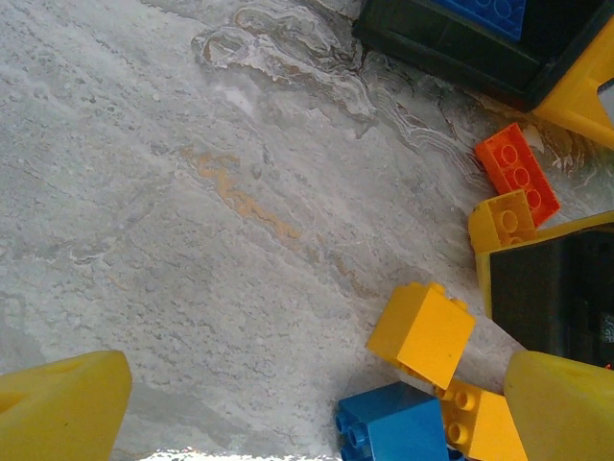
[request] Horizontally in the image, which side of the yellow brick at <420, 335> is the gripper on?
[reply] left
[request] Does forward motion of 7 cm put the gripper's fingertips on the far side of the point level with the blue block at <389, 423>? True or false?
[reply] true
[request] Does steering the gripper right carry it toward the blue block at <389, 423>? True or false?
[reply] true
